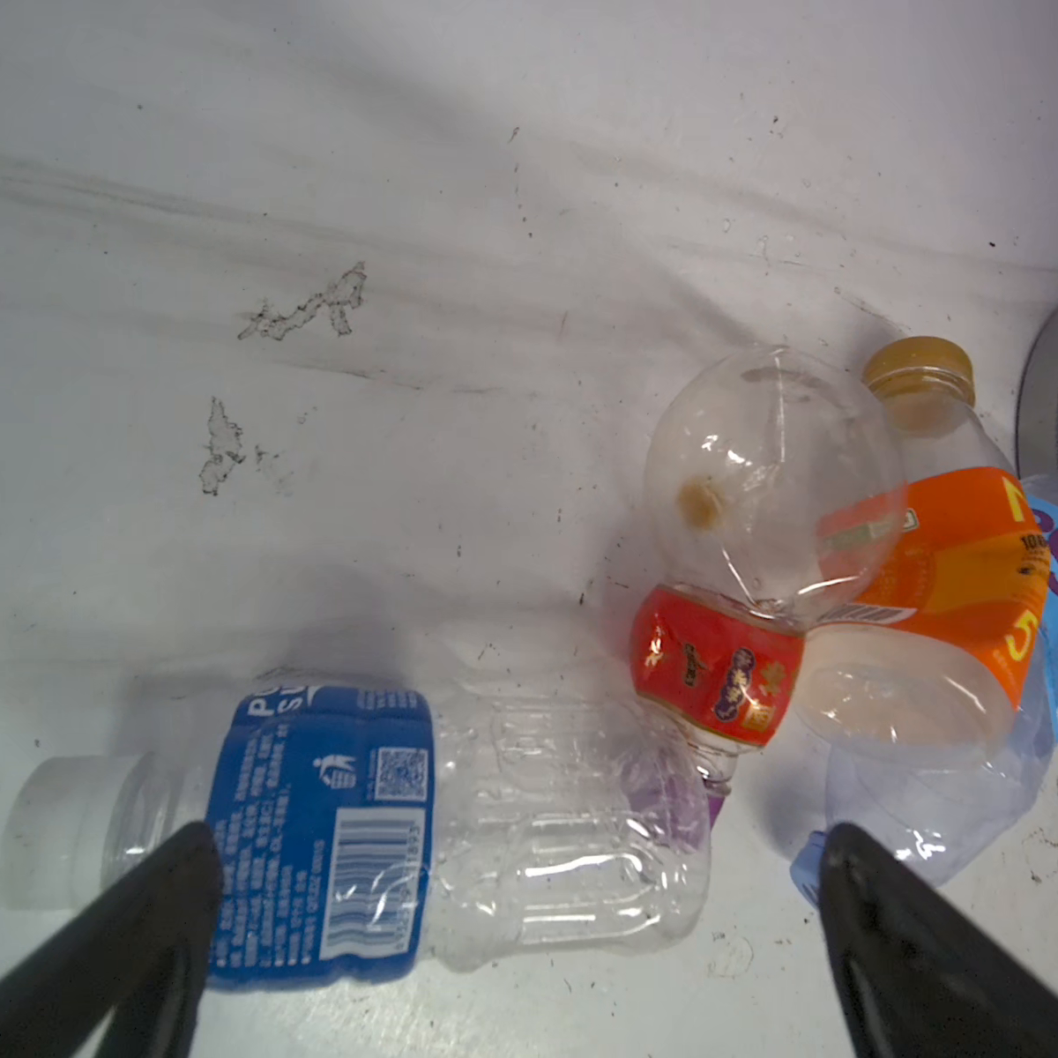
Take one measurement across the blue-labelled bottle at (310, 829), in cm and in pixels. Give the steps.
Actual span: about 16.3 cm
Endpoints: (1, 857), (705, 795)
Span in pixels = sqrt((705 - 1)^2 + (857 - 795)^2) = 707 px
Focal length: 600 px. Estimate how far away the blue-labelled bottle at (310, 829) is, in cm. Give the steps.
Depth = focal length * actual span / span in pixels = 600 * 16.3 / 707 = 13.8 cm
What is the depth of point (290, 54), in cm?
20.9
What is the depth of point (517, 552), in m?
0.211
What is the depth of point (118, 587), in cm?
17.4
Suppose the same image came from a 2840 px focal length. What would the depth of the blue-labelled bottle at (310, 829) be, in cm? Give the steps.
Depth = focal length * actual span / span in pixels = 2840 * 16.3 / 707 = 65.5 cm
